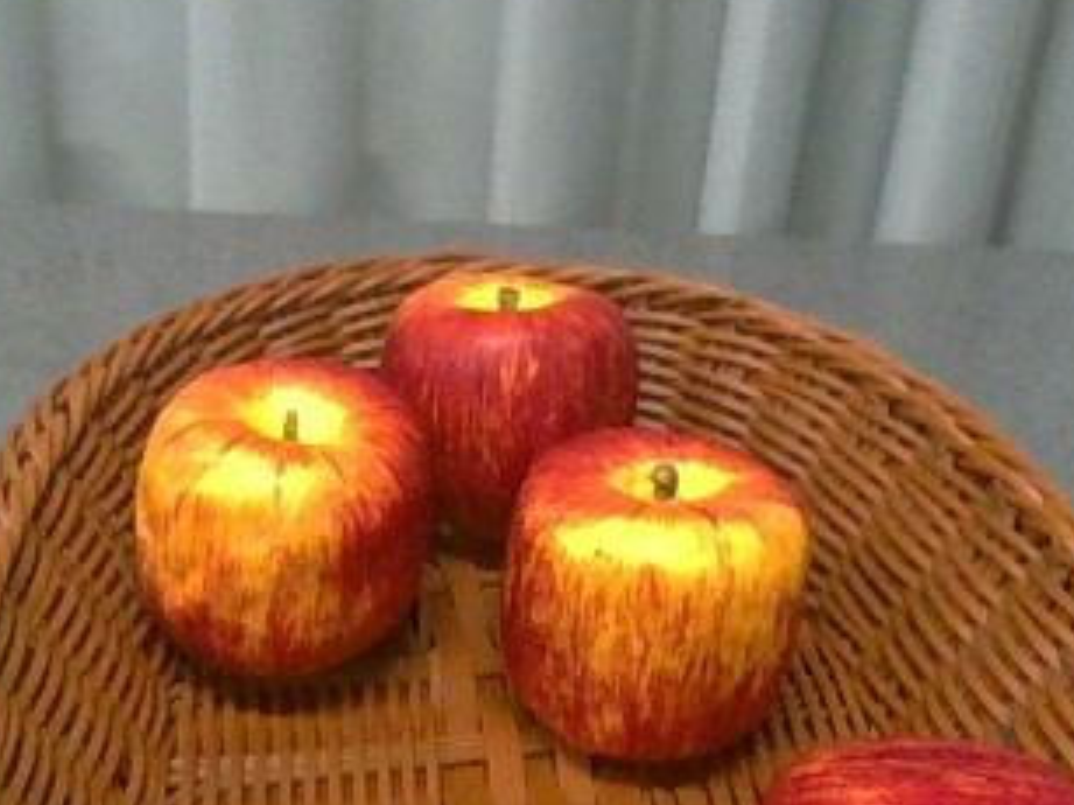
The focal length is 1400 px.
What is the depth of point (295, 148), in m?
0.65
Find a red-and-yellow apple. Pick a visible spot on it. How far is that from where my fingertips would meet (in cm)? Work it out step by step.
Where the fingertips would meet: at (521, 767), depth ≈ 10.2 cm
Red-and-yellow apple: at (285, 512), depth ≈ 29.3 cm
Forward = object depth - fingertip depth = 29.3 - 10.2 = 19.1 cm
Right of the fingertips ≈ -3.3 cm
Down from the fingertips ≈ -1.3 cm
Distance = sqrt(forward^2 + right^2 + down^2) = sqrt(19.1^2 + (-3.3)^2 + (-1.3)^2) = 19.4 cm
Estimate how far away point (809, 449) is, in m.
0.38
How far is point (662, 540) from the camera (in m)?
0.28
